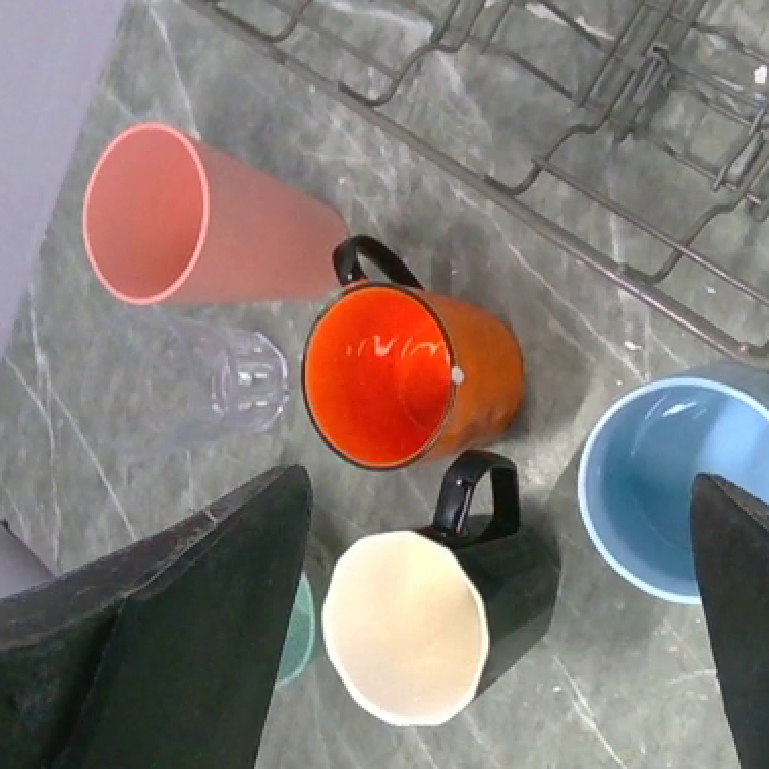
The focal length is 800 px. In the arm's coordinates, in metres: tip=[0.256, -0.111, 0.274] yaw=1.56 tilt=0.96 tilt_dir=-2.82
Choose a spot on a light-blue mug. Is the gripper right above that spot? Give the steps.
Light-blue mug: pixel (735, 424)
Spot straight below the gripper: (741, 436)
Error right in the image ≈ -0.003 m
Error up in the image ≈ 0.006 m
Image right, in the arm's axes = (cos(yaw), sin(yaw)) = (cos(1.56), sin(1.56)) = (0.011, 1.000)
Image up, in the arm's axes = (-sin(yaw), cos(yaw)) = (-1.000, 0.011)
Move = error right × image right + error up × image up = -0.003 × (0.011, 1.000) + 0.006 × (-1.000, 0.011) = (-0.006, -0.003) m
New position = tip + move = (0.256, -0.111) + (-0.006, -0.003) = (0.250, -0.114) m
Distance to move = √((-0.006)² + (-0.003)²) = 0.007 m
Lined up (within 0.02 m)? 0.007 < 0.02, so yes
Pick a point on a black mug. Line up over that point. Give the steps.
Black mug: pixel (432, 609)
Spot straight below the gripper: (741, 436)
Error right in the image ≈ -0.123 m
Error up in the image ≈ -0.078 m
Image right, in the arm's axes = (cos(yaw), sin(yaw)) = (cos(1.56), sin(1.56)) = (0.011, 1.000)
Image up, in the arm's axes = (-sin(yaw), cos(yaw)) = (-1.000, 0.011)
Move = error right × image right + error up × image up = -0.123 × (0.011, 1.000) + (-0.078) × (-1.000, 0.011) = (0.077, -0.124) m
New position = tip + move = (0.256, -0.111) + (0.077, -0.124) = (0.333, -0.235) m
Distance to move = √(0.077² + (-0.124)²) = 0.146 m
Lined up before the move (within 0.02 m)? 0.146 ≥ 0.02, so no
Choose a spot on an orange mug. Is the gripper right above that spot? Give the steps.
Orange mug: pixel (413, 373)
Spot straight below the gripper: (741, 436)
Error right in the image ≈ -0.181 m
Error up in the image ≈ 0.032 m
Image right, in the arm's axes = (cos(yaw), sin(yaw)) = (cos(1.56), sin(1.56)) = (0.011, 1.000)
Image up, in the arm's axes = (-sin(yaw), cos(yaw)) = (-1.000, 0.011)
Move = error right × image right + error up × image up = -0.181 × (0.011, 1.000) + 0.032 × (-1.000, 0.011) = (-0.034, -0.181) m
New position = tip + move = (0.256, -0.111) + (-0.034, -0.181) = (0.222, -0.292) m
Distance to move = √((-0.034)² + (-0.181)²) = 0.184 m
Lined up (within 0.02 m)? 0.184 ≥ 0.02, so no
